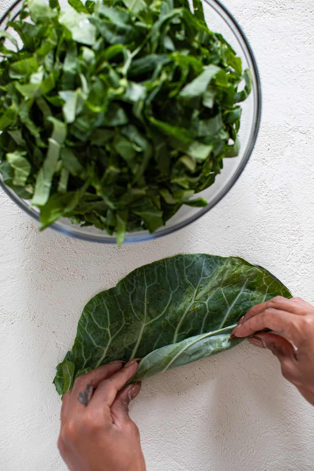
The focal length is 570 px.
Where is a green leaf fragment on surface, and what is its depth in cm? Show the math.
Location: (169, 314)
Edge pixels: (58, 365), (271, 275)
Span in pixels = sqrt((271 - 58)^2 + (365 - 275)^2) = 231 px
True span ≈ 26.0 cm
Distance from the camera = focal length * true span / span in pixels = 570 * 26.0 / 231 = 64.2 cm
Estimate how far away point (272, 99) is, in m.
0.644
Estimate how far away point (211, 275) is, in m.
0.640
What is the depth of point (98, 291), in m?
0.650
